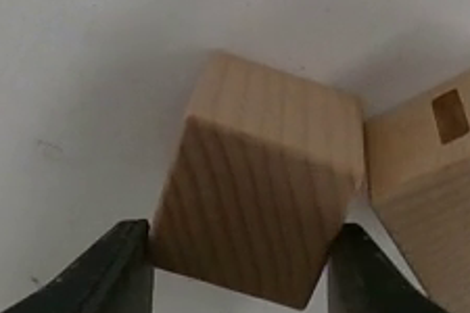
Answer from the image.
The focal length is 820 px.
The tan cube at (266,180) has a width of 0.028 meters.
From one end to the other, the tan cube at (266,180) is roughly 0.039 meters.
